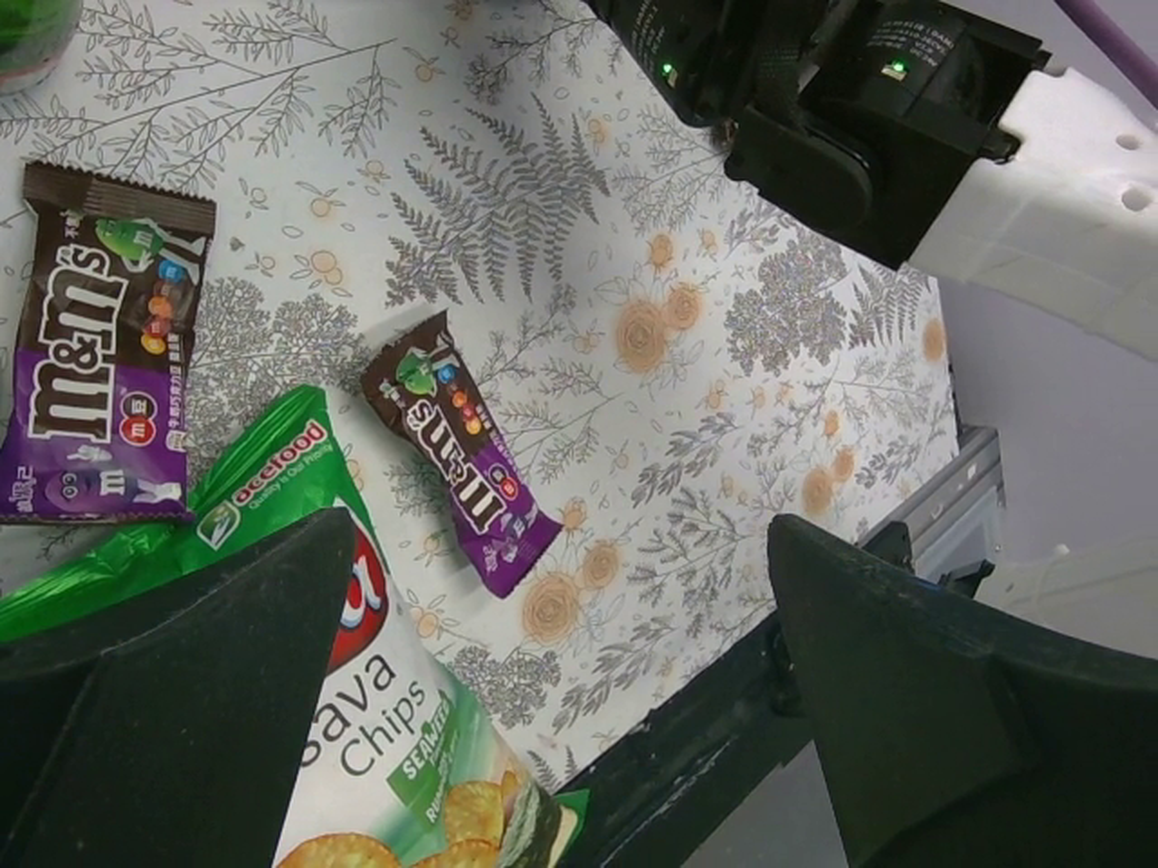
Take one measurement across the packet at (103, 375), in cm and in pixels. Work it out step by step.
Real size ~ 12.8 cm
Opposite edges: (91, 522), (120, 183)
Apparent size = sqrt((120 - 91)**2 + (522 - 183)**2) = 340 px
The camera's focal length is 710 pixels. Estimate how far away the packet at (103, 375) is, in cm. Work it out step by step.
Distance from the camera = focal length * real size / apparent size = 710 * 12.8 / 340 = 26.7 cm
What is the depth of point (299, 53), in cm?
30.8
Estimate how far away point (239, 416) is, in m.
0.304
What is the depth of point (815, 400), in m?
0.549
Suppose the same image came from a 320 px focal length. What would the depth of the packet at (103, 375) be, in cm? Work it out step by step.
Distance from the camera = focal length * real size / apparent size = 320 * 12.8 / 340 = 12.0 cm
